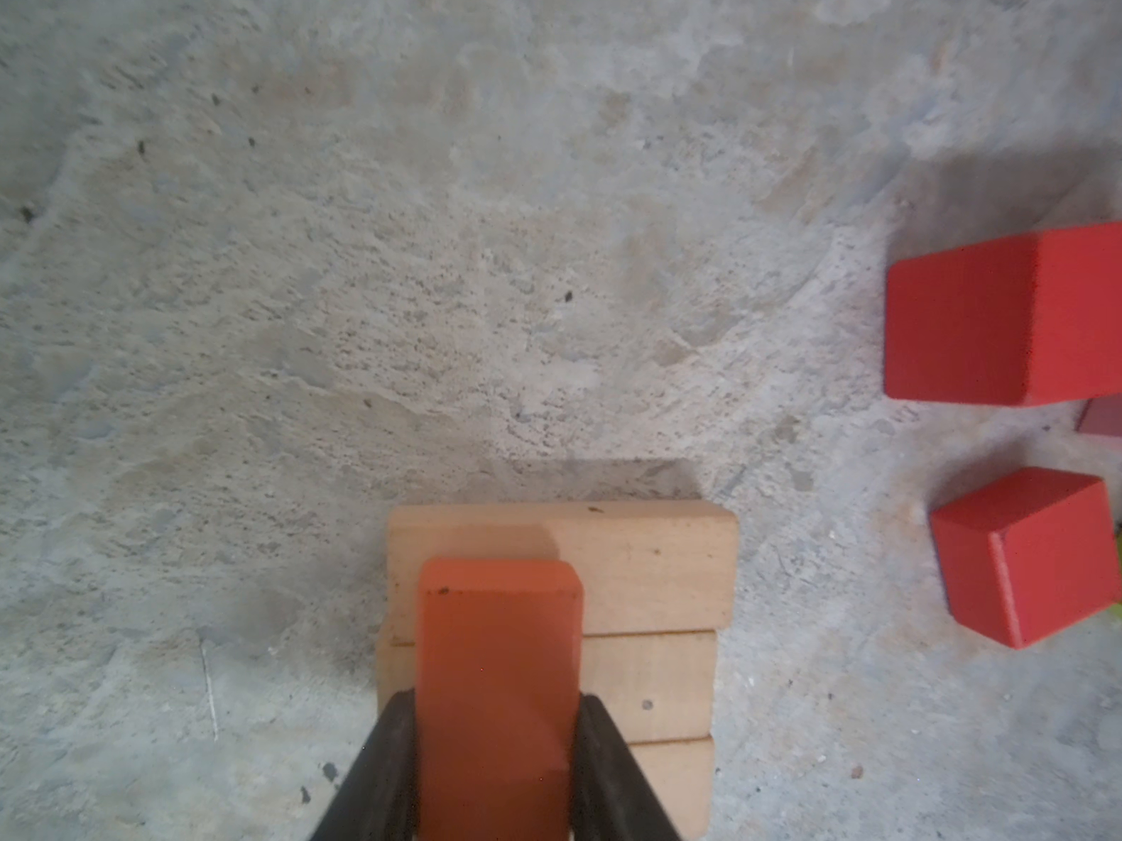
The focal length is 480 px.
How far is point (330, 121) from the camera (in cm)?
9.6
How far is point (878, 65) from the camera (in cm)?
10.4
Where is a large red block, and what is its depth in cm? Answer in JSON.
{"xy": [502, 612], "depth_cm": 8.1}
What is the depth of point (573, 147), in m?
0.10
